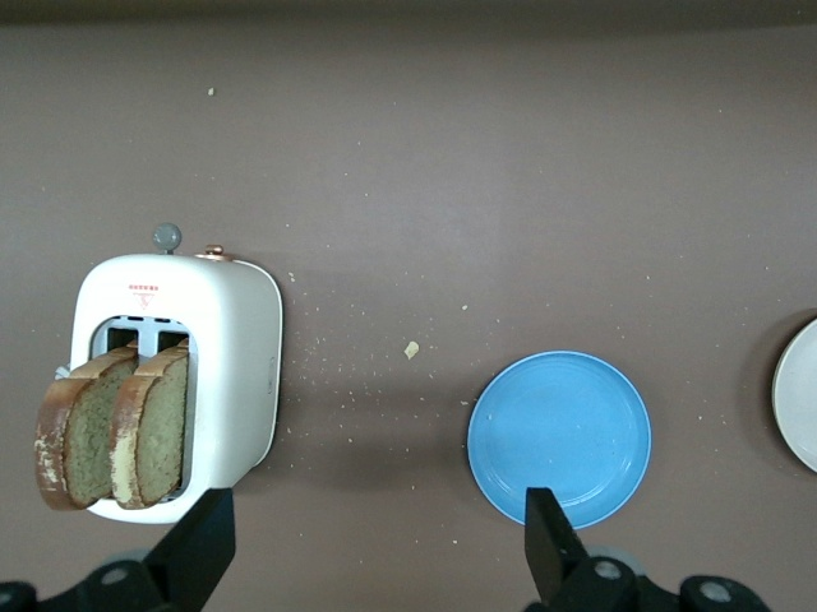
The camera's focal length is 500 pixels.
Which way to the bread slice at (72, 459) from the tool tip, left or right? left
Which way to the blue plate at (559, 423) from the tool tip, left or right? right
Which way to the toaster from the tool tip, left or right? left
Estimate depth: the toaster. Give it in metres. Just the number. 0.394
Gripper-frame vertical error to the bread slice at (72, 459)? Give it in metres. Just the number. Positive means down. 0.053
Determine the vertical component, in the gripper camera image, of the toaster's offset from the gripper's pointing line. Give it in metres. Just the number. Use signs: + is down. -0.051
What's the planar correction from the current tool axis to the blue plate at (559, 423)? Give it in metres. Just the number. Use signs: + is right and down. 0.172, 0.095
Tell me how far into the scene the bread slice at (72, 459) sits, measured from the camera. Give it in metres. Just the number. 0.333
